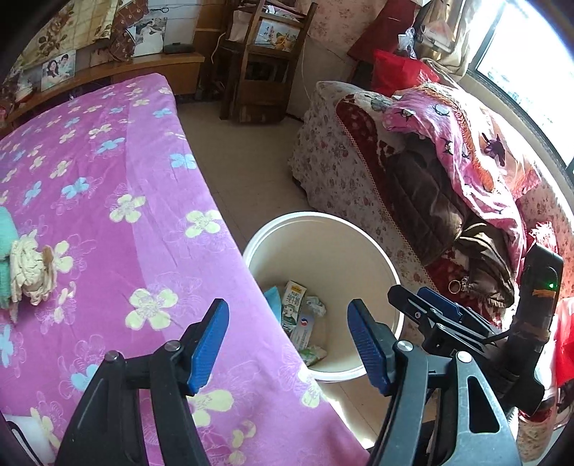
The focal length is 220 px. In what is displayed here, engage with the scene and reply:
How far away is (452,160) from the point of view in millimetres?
385

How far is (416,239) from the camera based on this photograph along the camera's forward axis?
18.44 inches

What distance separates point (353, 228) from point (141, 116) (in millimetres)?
422

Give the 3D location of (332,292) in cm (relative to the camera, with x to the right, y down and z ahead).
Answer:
(10.5, 10.4, 48.5)

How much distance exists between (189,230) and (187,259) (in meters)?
0.030

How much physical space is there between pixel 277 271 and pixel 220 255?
11.55 inches

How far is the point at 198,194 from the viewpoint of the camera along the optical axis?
20.7 centimetres

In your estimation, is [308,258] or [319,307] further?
[319,307]

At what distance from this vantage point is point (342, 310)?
46.7cm

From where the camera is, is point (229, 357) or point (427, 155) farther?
point (427, 155)

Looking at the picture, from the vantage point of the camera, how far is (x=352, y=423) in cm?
48.5

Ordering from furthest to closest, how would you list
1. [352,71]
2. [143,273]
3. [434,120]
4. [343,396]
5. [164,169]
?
[352,71], [343,396], [434,120], [164,169], [143,273]

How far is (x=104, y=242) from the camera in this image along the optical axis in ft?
0.477

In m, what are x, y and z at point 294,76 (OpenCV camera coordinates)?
(0.049, -1.050, 1.061)

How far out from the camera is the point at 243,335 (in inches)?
5.81

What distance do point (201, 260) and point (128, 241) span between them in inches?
2.80

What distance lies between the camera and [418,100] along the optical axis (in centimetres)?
40.0
